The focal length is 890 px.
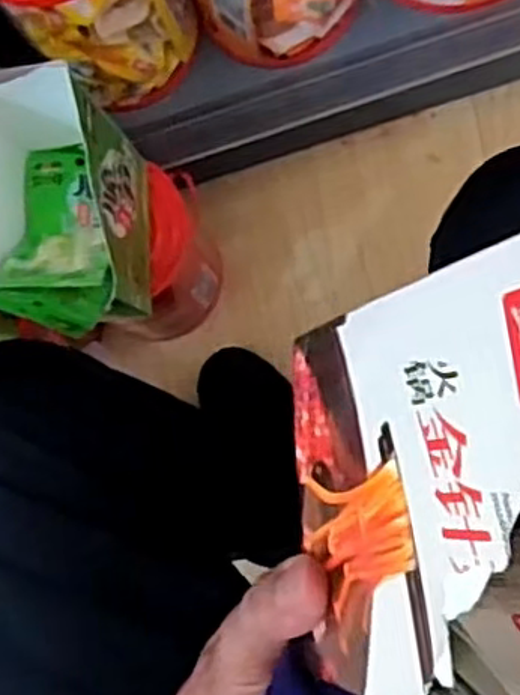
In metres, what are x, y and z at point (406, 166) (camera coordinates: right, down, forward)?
(0.144, -0.178, 0.892)

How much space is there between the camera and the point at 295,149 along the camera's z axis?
2.866ft

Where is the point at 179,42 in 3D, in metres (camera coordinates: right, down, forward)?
(-0.063, -0.237, 0.701)

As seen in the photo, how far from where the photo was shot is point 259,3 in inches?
26.68

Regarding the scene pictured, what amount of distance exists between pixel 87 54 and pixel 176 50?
3.24 inches

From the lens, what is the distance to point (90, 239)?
2.053ft

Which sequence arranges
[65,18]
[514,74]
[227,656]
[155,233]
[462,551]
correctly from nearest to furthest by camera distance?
[462,551], [227,656], [65,18], [155,233], [514,74]

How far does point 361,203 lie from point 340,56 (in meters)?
0.180

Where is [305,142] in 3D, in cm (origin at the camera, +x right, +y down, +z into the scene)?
(4.4, -19.8, 87.2)

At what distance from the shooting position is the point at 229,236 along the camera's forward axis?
88.9 cm

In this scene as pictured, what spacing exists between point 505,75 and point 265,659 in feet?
2.265

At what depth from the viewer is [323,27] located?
27.73 inches

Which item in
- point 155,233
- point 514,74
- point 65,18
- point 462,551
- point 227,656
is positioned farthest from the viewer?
point 514,74

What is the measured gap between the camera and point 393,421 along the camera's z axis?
9.04 inches

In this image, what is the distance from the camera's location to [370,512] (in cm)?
23.9

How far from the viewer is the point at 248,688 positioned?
0.297 meters

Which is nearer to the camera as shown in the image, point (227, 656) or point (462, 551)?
point (462, 551)

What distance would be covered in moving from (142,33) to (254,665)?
0.518 metres

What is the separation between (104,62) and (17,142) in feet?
0.286

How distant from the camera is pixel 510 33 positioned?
0.787m

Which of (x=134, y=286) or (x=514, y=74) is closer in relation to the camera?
(x=134, y=286)

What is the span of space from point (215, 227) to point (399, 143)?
0.199 m

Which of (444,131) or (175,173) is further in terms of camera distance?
(444,131)
